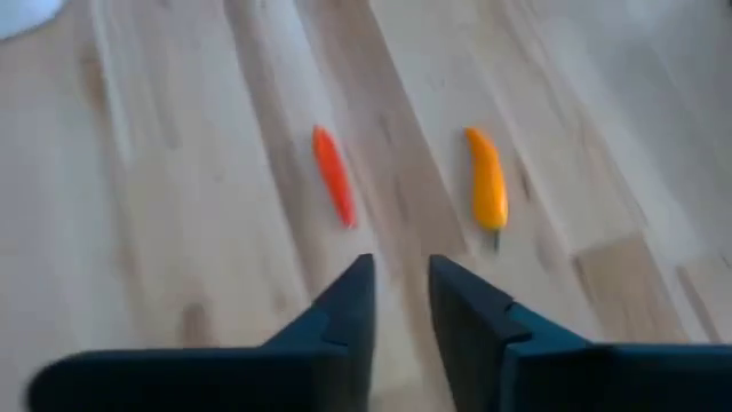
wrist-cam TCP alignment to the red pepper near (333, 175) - left: 32 millimetres; up: 1 millimetre
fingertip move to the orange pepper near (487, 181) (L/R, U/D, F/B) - right: 48 millimetres; up: 1 millimetre; forward: 86 millimetres
